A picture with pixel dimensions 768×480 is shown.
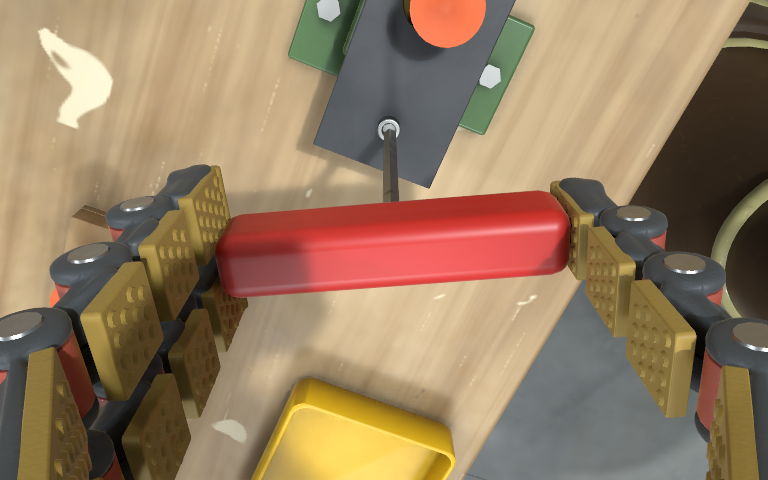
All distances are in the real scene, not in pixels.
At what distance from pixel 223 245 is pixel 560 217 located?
3.27 inches

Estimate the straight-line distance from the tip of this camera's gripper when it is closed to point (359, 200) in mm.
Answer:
194

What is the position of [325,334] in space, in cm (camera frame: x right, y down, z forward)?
(-3.6, 5.8, 39.7)

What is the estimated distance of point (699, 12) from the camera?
0.320 metres

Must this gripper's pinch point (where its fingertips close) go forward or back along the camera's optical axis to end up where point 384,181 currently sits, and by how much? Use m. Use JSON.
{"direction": "forward", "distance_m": 0.041}

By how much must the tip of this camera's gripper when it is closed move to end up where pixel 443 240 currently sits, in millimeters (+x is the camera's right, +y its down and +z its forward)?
(12, -2, -12)

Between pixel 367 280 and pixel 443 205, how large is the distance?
0.091ft

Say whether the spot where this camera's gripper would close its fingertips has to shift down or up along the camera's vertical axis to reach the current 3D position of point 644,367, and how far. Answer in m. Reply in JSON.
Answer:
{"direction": "down", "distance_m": 0.022}

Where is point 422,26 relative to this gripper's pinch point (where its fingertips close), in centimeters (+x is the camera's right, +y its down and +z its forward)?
(1.2, -7.9, 6.4)

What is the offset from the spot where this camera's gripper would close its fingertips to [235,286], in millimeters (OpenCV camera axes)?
(-40, 10, -7)

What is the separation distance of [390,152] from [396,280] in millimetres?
85

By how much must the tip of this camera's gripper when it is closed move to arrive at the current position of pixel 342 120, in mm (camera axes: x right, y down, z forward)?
(-20, -54, 109)

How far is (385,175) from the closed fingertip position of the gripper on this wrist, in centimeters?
5.1

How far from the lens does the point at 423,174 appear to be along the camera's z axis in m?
0.288

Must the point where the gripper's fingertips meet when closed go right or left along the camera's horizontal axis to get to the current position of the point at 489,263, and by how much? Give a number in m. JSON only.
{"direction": "right", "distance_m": 0.024}

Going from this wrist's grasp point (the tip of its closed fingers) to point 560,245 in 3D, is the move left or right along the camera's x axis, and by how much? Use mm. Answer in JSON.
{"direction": "right", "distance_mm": 41}

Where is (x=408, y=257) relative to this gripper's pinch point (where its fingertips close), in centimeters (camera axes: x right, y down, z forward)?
(0.4, 0.2, -1.0)

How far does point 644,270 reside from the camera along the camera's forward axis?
5.05 inches

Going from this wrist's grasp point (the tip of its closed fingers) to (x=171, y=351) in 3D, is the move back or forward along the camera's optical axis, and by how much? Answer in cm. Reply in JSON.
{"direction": "back", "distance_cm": 2.9}

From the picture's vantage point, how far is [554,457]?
1.557 meters
